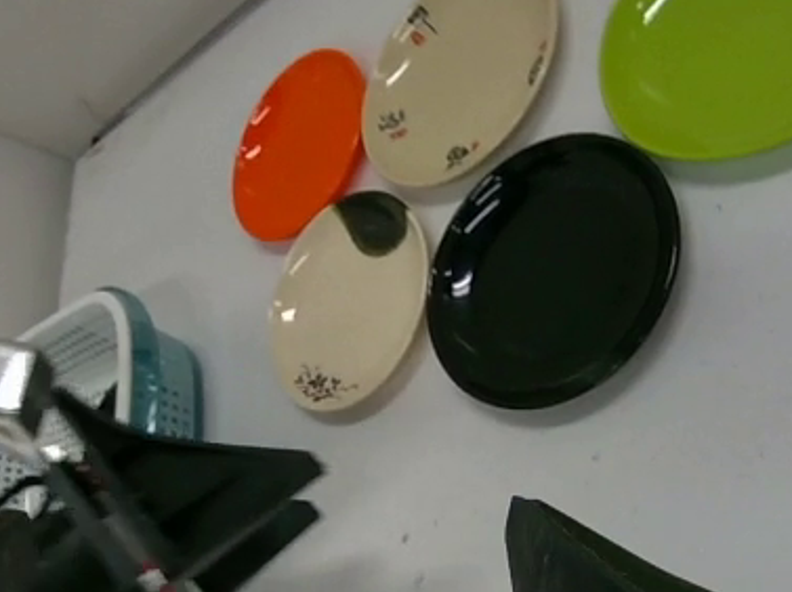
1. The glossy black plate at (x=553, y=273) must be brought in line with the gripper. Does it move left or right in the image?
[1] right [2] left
[2] left
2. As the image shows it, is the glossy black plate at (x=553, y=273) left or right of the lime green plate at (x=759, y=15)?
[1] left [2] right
[1] left
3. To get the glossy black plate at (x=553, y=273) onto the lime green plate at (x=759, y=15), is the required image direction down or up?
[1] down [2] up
[2] up
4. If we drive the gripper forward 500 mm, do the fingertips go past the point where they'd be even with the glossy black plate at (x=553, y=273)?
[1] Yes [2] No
[1] Yes
